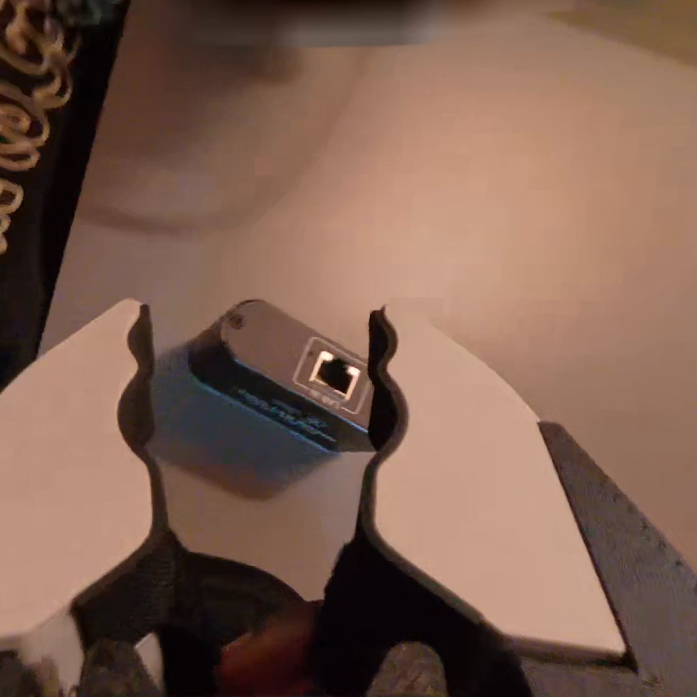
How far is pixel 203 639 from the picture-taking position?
7.19 inches

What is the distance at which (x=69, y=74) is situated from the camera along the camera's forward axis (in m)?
0.207

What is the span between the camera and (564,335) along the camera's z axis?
0.293 m

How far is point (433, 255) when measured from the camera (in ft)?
0.874

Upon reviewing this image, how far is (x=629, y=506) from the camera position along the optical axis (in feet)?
0.279

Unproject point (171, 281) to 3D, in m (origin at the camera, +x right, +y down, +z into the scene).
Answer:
(-0.069, -0.026, 0.213)

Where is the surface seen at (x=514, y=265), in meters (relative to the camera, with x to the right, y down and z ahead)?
(0.073, -0.039, 0.285)

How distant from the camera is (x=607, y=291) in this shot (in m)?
0.308

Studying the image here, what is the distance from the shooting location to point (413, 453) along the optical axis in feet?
0.289

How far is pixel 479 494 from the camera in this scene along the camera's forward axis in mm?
83

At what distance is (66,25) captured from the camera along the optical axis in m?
0.208

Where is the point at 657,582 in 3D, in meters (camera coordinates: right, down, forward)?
(0.035, 0.027, 0.075)
